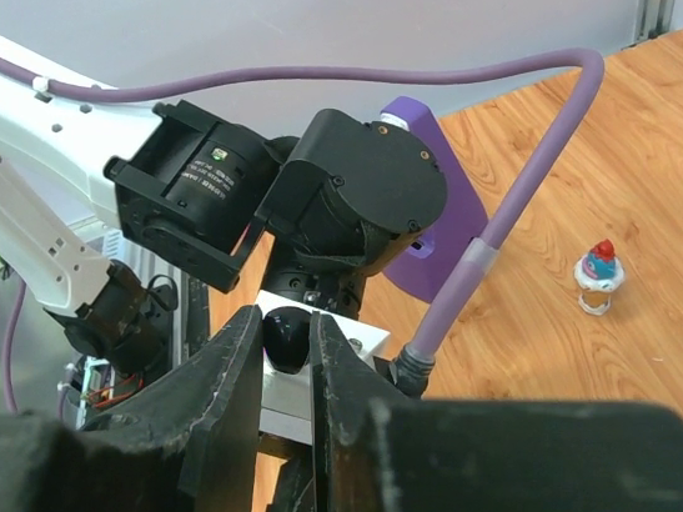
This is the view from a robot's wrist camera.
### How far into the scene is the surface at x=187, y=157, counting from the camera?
From where the picture was taken, the surface at x=187, y=157 is about 10.8 inches away.

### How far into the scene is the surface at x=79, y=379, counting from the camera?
From where the picture was taken, the surface at x=79, y=379 is about 24.7 inches away.

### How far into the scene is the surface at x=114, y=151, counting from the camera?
From where the picture was taken, the surface at x=114, y=151 is about 10.5 inches away.

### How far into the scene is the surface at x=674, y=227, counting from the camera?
From where the picture was taken, the surface at x=674, y=227 is about 21.7 inches away.

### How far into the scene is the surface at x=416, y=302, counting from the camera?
From where the picture was taken, the surface at x=416, y=302 is about 22.6 inches away.

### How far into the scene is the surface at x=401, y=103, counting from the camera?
From where the picture was taken, the surface at x=401, y=103 is about 18.5 inches away.

